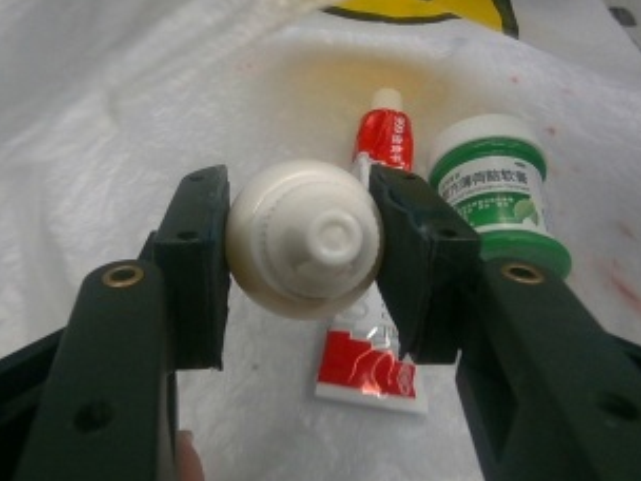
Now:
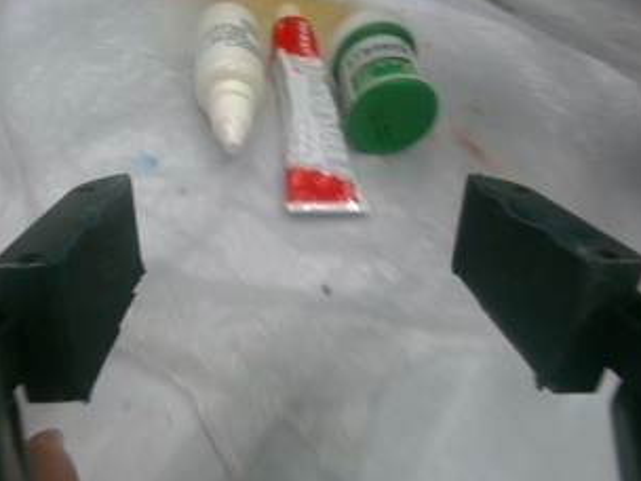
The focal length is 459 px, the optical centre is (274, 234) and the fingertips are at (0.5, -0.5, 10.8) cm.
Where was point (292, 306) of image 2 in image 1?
out of view
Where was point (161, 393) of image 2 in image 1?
out of view
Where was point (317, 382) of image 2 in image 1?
out of view
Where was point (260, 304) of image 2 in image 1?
out of view
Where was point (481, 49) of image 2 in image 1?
[622, 135]
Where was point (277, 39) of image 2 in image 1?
[362, 138]
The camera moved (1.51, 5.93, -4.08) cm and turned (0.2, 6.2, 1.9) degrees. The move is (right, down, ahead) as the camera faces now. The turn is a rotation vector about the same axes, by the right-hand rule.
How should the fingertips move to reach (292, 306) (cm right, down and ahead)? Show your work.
Match in image 1: out of view, so can't triangulate
Depth by eye: about 15.9 cm
Right of the camera = (x - centre x) * depth / focal length = (292 - 274) * 15.9 / 459 = 0.6 cm
Down from the camera = (y - centre y) * depth / focal length = (306 - 234) * 15.9 / 459 = 2.5 cm
From the fingertips = (right, down, depth) - fingertips = (0.6, 2.5, 15.9) - (0.5, -0.5, 10.8) = (0.1, 3.0, 5.1) cm
Between the fingers? no
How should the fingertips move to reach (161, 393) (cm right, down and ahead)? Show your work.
Match in image 1: out of view, so can't triangulate
Depth by eye: about 13.7 cm
Right of the camera = (x - centre x) * depth / focal length = (161 - 274) * 13.7 / 459 = -3.4 cm
Down from the camera = (y - centre y) * depth / focal length = (393 - 234) * 13.7 / 459 = 4.7 cm
From the fingertips = (right, down, depth) - fingertips = (-3.4, 4.7, 13.7) - (0.5, -0.5, 10.8) = (-3.9, 5.2, 2.9) cm
Between the fingers? no
